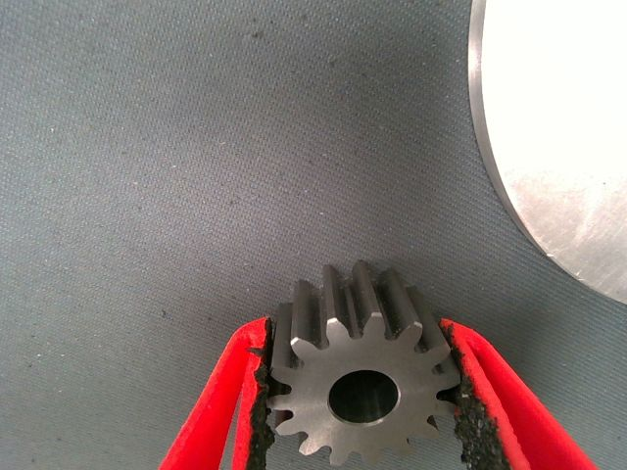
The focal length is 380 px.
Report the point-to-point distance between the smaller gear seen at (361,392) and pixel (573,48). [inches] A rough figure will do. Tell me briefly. approx 3 inches
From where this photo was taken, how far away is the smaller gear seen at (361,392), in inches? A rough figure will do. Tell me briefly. Somewhere near 3 inches.
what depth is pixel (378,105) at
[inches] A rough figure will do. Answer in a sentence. The depth is 3 inches.
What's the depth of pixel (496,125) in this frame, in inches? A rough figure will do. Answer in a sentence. I'd say 3 inches.
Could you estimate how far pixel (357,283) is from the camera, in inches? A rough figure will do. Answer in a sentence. The depth is 4 inches.
